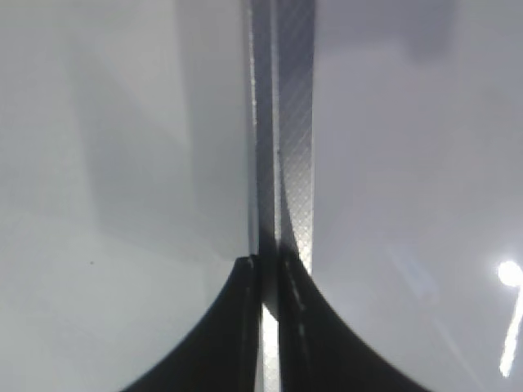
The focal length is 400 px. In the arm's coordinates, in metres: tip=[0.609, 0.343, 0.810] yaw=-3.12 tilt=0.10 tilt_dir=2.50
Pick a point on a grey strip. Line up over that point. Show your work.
Grey strip: pixel (286, 122)
Where the gripper would land: (266, 258)
Error right in the image ≈ 0.005 m
Error up in the image ≈ 0.047 m
Image right, in the arm's axes = (cos(yaw), sin(yaw)) = (cos(-3.12), sin(-3.12)) = (-1.000, -0.022)
Image up, in the arm's axes = (-sin(yaw), cos(yaw)) = (0.022, -1.000)
Move = error right × image right + error up × image up = 0.005 × (-1.000, -0.022) + 0.047 × (0.022, -1.000) = (-0.004, -0.047) m
Target = tip + move = (0.609, 0.343) + (-0.004, -0.047) = (0.605, 0.296) m
Length of the move = √((-0.004)² + (-0.047)²) = 0.047 m
Lined up to begin with (within 0.02 m)? 0.047 ≥ 0.02, so no
